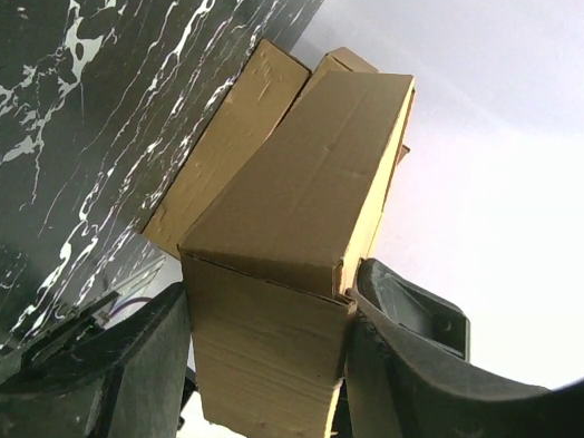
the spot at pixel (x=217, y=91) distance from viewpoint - 428mm.
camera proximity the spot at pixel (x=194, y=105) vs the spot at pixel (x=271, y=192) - The spot at pixel (x=271, y=192).
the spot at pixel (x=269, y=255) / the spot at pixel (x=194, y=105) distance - 303mm.
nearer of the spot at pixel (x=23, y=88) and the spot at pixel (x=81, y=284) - The spot at pixel (x=23, y=88).
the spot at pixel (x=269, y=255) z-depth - 116mm.
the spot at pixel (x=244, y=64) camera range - 461mm.
